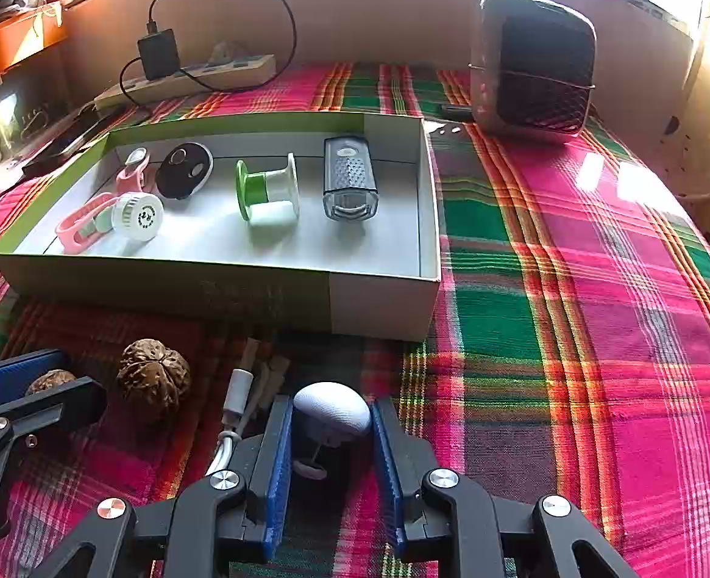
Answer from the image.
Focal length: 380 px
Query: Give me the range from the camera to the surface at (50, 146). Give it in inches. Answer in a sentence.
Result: It's roughly 12.1 inches from the lens.
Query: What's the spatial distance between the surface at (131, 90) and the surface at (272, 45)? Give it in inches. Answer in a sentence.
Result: I'd say 8.3 inches.
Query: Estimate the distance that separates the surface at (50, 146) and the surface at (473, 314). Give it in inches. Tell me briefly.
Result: Somewhere around 18.4 inches.
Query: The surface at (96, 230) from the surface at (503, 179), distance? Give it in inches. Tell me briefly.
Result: Somewhere around 10.6 inches.
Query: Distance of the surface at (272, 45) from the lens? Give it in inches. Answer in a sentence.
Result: The surface at (272, 45) sits about 18.0 inches away.
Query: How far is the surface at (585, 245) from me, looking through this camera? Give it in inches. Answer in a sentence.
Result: The camera is 7.8 inches from the surface at (585, 245).
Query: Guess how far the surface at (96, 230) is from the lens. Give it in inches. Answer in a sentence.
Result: The surface at (96, 230) sits about 7.5 inches away.
